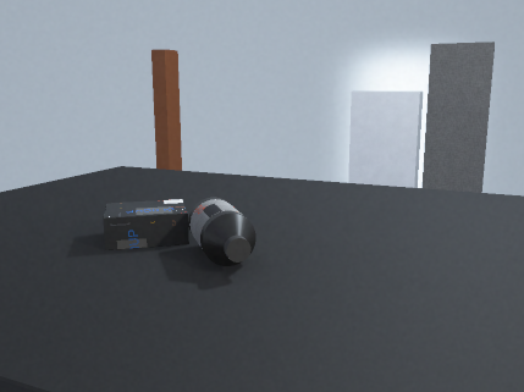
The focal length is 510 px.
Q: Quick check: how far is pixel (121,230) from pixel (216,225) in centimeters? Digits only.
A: 17
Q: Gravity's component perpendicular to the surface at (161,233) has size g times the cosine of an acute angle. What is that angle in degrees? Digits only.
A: 90
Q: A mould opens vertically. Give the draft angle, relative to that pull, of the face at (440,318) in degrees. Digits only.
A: 90
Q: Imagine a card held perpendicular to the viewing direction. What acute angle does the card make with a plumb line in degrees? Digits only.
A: 12
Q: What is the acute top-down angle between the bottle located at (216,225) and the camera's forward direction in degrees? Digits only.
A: 18
